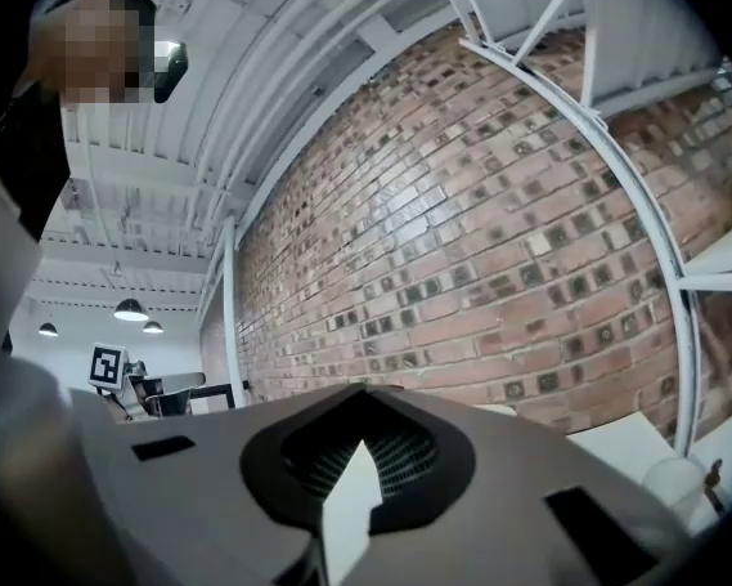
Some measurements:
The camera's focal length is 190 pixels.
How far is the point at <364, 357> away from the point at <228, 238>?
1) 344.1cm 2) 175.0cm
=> 2
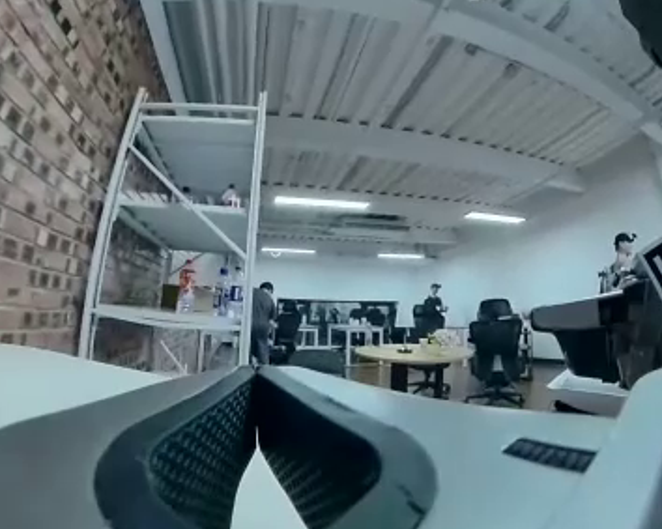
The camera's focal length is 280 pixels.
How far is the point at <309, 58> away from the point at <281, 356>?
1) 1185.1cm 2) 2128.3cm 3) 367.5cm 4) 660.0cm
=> 3
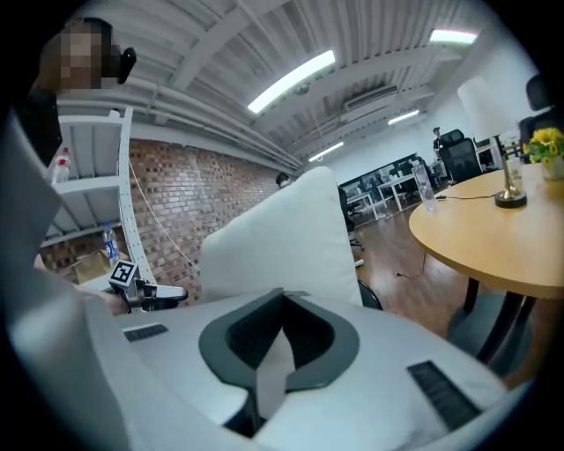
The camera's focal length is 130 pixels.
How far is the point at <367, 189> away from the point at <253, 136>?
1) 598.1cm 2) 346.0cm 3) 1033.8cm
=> 2
